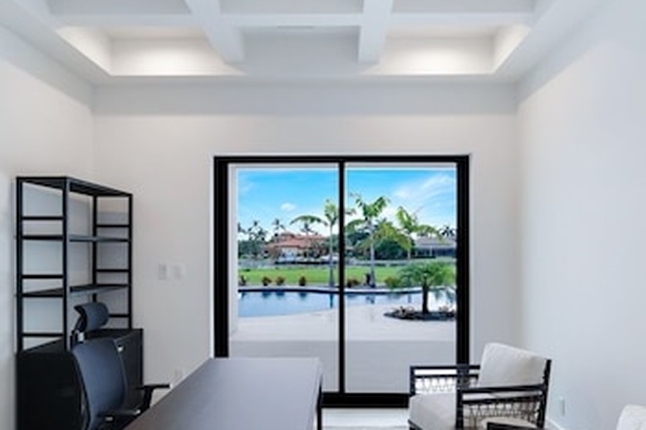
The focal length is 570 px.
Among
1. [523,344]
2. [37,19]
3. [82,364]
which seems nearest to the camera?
[82,364]

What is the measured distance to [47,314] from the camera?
13.6 ft

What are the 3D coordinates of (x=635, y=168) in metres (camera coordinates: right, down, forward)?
(1.61, -0.23, 2.95)

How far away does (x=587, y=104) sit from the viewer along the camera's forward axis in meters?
3.58

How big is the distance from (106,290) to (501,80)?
3.74 metres

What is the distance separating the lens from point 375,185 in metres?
5.21

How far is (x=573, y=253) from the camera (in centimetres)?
374

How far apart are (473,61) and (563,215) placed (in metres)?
1.57

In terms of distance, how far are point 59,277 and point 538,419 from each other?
3207 mm

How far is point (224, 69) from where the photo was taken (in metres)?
4.83

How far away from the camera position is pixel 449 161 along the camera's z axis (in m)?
5.16

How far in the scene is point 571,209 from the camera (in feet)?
12.5

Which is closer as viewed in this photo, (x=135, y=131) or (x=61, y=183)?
(x=61, y=183)

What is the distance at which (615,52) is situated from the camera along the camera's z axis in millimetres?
3217

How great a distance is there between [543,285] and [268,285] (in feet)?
7.88

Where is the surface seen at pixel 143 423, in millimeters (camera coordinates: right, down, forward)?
(-686, 799, 2144)

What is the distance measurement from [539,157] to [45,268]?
3758mm

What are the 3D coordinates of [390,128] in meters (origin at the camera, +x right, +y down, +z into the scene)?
(0.59, -0.73, 5.02)

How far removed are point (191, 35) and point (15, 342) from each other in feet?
8.86

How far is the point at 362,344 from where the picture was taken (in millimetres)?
5156

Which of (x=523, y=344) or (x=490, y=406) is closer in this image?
(x=490, y=406)

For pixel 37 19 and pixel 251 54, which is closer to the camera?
pixel 37 19

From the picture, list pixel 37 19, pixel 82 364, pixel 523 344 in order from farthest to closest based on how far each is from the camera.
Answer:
pixel 523 344, pixel 37 19, pixel 82 364
